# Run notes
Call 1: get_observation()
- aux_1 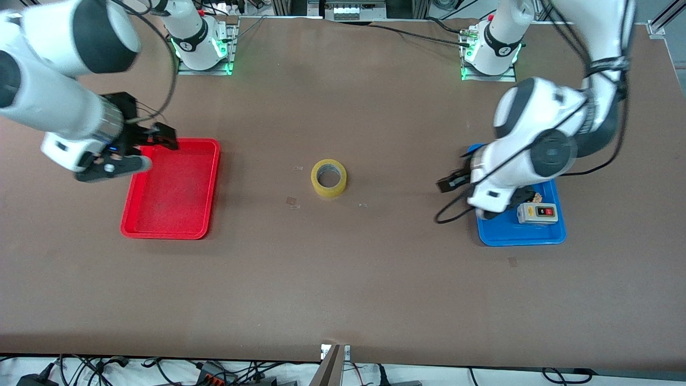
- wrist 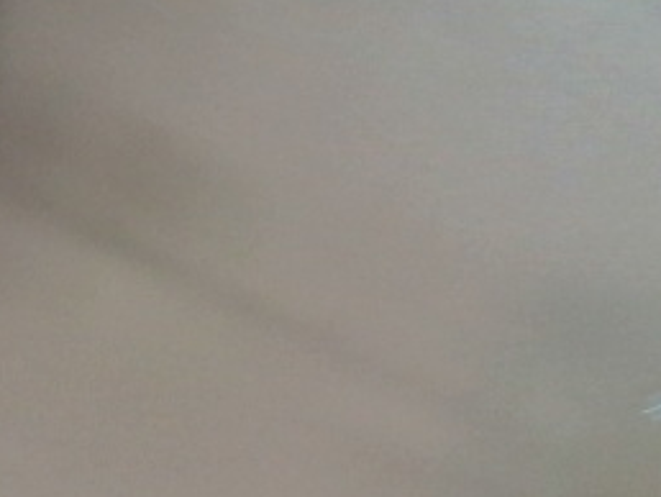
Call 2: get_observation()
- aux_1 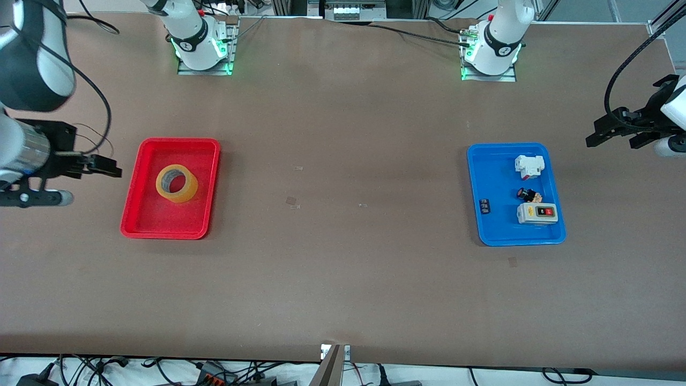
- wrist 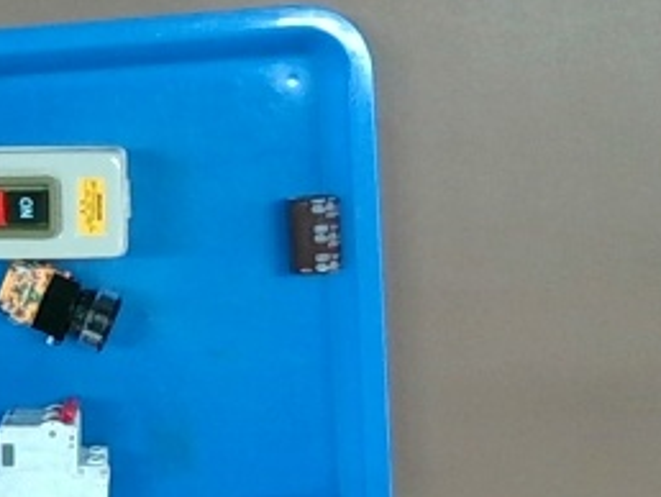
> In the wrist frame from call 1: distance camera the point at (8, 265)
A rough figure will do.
about 38 cm
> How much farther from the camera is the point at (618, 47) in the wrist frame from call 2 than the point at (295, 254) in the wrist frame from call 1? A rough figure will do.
21 cm
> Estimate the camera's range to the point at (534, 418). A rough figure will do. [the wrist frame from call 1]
about 44 cm
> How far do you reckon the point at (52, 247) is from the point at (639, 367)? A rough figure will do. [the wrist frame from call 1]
about 24 cm
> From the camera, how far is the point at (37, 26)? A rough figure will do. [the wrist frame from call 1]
about 35 cm
